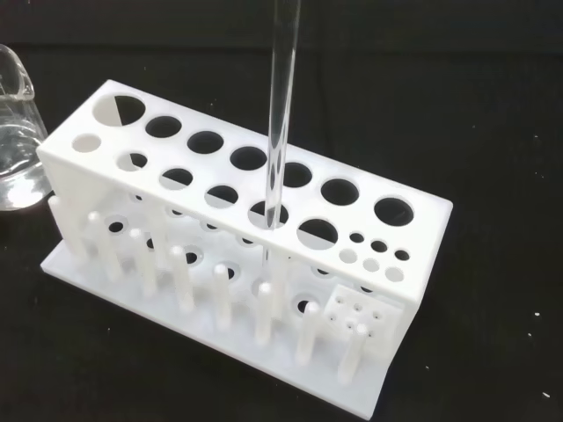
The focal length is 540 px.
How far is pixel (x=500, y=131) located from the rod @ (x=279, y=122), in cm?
31.9 centimetres

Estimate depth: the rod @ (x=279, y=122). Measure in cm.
20.9 centimetres

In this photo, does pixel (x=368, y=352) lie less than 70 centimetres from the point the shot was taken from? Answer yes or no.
Yes

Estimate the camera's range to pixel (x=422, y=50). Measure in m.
0.531 metres

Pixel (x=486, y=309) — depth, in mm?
358 millimetres

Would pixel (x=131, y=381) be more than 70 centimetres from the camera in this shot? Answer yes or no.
No

